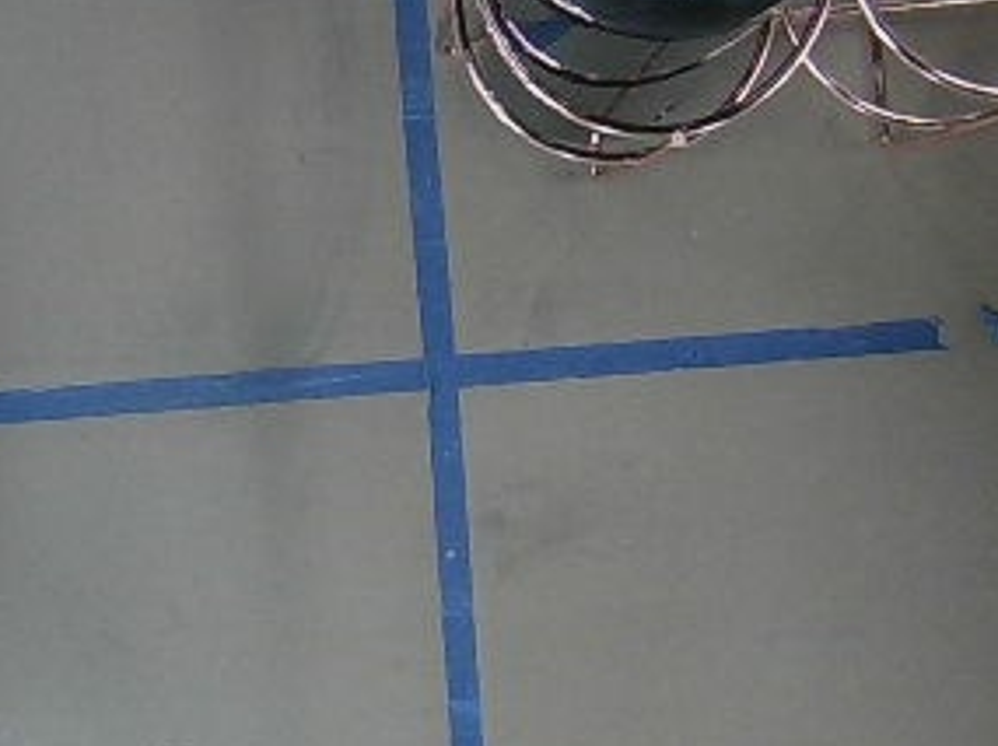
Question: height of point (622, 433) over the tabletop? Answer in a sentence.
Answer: Its height is 0.0 centimetres.

